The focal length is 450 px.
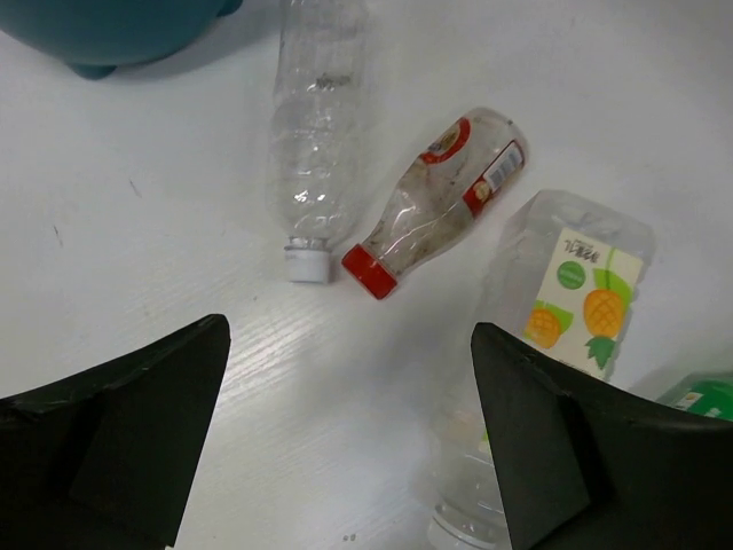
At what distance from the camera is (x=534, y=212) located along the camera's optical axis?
10.83 inches

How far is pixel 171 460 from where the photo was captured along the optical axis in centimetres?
10.9

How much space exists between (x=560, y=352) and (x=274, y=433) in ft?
0.646

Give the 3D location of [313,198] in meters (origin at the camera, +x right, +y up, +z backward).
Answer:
(-0.040, 0.060, -0.339)

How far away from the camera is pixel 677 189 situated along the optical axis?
0.356m

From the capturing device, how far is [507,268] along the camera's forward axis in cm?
27.6

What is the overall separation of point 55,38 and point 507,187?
1.062 feet

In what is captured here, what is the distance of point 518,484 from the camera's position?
0.105 m

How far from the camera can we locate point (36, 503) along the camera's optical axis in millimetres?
67

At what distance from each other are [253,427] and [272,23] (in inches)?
12.31

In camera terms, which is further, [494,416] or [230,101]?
[230,101]

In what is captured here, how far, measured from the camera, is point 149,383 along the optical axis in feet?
0.318

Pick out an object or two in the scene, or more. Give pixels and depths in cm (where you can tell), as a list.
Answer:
- orange-and-yellow-labelled bottle (567, 304): 25.5 cm
- red-capped bottle (441, 201): 29.9 cm
- table (229, 229): 33.3 cm
- clear white-capped bottle (312, 149)

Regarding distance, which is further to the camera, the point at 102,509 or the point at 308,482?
the point at 308,482

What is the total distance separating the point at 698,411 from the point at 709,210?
167 millimetres

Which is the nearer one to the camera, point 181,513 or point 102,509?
point 102,509

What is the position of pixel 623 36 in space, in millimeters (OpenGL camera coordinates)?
(216, 204, -373)

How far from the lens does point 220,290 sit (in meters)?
0.327
